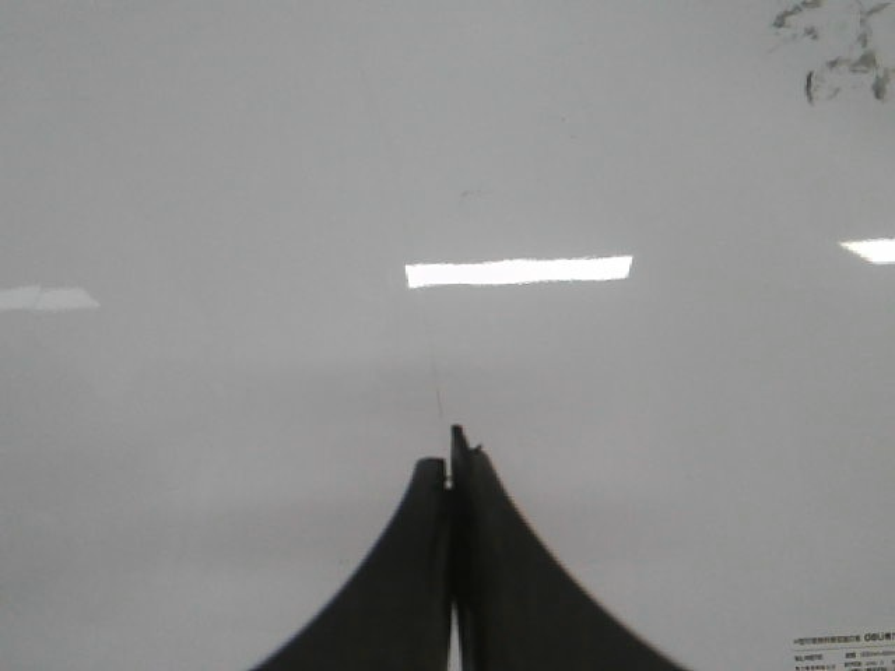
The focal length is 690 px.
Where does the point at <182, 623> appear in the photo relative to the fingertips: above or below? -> Below.
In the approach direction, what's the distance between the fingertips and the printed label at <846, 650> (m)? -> 0.128 m.
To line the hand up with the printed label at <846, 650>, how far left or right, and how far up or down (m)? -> Right: 0.166 m; down: 0.162 m.
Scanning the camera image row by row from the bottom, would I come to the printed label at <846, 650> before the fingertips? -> Yes.
